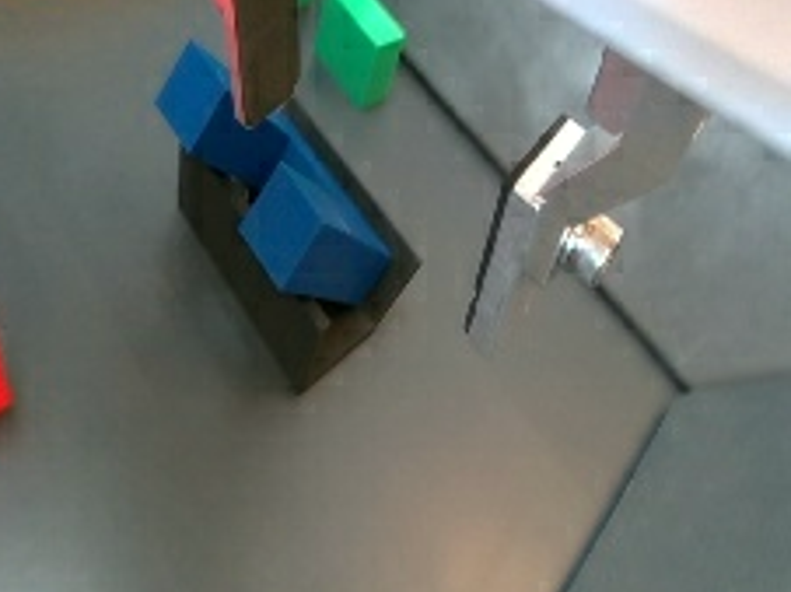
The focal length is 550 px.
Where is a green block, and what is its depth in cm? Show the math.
Pixel: (358, 40)
Opposite edges: (329, 65), (392, 21)
Apparent size = sqrt((392 - 329)^2 + (65 - 21)^2) = 77 px
Real size: about 5.5 cm
Distance from the camera = focal length * real size / apparent size = 550 * 5.5 / 77 = 39.3 cm
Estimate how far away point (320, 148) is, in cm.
34.1
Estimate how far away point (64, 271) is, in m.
0.292
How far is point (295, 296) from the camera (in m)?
0.267
